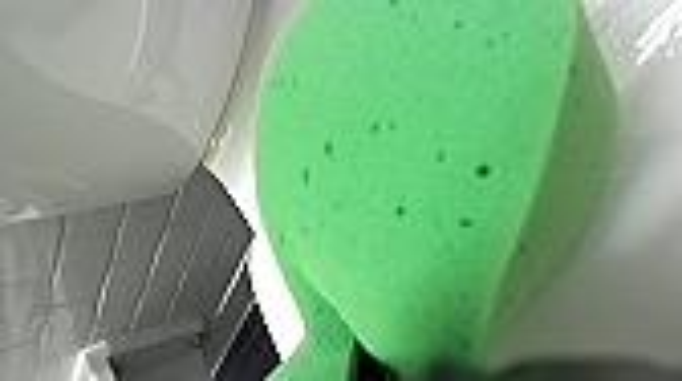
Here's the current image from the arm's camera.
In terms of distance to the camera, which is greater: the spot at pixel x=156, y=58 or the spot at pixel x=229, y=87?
spot at pixel x=229, y=87
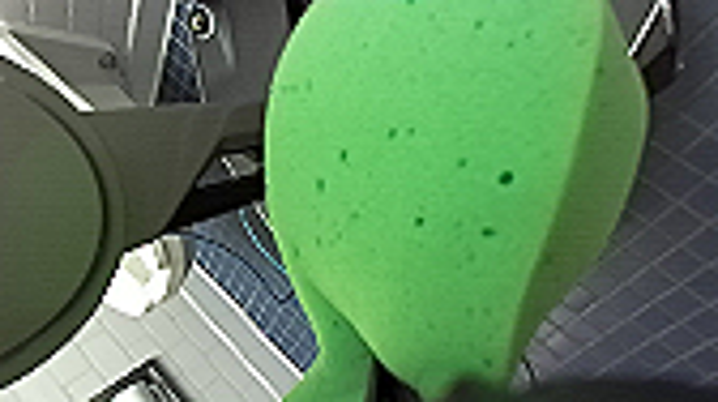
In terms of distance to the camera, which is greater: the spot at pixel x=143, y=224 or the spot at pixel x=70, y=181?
spot at pixel x=143, y=224
